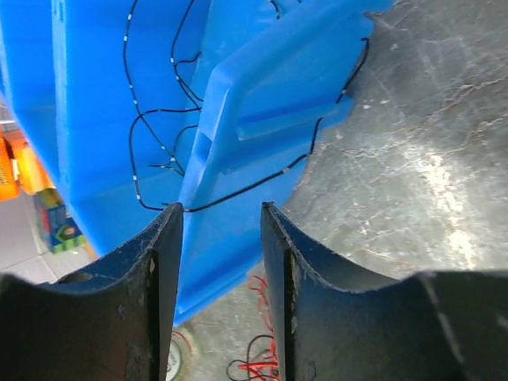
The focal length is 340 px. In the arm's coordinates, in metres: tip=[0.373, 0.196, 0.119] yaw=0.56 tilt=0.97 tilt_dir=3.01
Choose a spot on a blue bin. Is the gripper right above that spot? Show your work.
Blue bin: pixel (276, 42)
Spot straight below the gripper: (345, 163)
Offset right in the image ≈ 0.017 m, ignoring height (the point only appears left of the landing spot because of the viewpoint)
Offset up in the image ≈ 0.069 m
Image right, in the arm's axes = (cos(yaw), sin(yaw)) = (cos(0.56), sin(0.56)) = (0.847, 0.531)
Image up, in the arm's axes = (-sin(yaw), cos(yaw)) = (-0.531, 0.847)
Move = offset right × image right + offset up × image up = 0.017 × (0.847, 0.531) + 0.069 × (-0.531, 0.847) = (-0.022, 0.067) m
Goal = tip + move = (0.373, 0.196) + (-0.022, 0.067) = (0.351, 0.263) m
Distance to move = √((-0.022)² + 0.067²) = 0.071 m
Lined up (within 0.02 m)? 0.071 ≥ 0.02, so no
